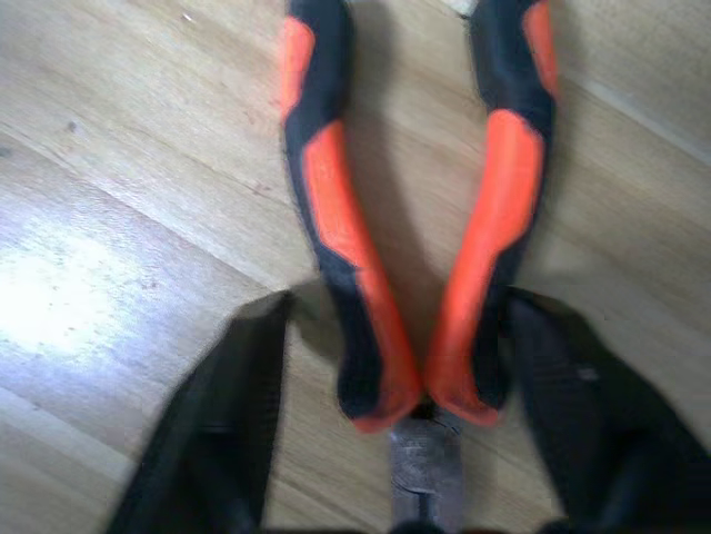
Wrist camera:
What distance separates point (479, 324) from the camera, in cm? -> Around 9.3 centimeters.
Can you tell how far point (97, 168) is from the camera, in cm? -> Around 10.3 centimeters.
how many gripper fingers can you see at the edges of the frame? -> Two gripper fingers are visible, one on each side.
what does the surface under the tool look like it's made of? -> It looks like wood, or a wood-grain laminate.
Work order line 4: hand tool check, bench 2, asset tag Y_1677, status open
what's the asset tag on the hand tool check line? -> The asset tag is Y_1677.
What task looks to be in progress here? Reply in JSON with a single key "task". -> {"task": "grasping a pair of pliers by the handles with a two-finger gripper"}
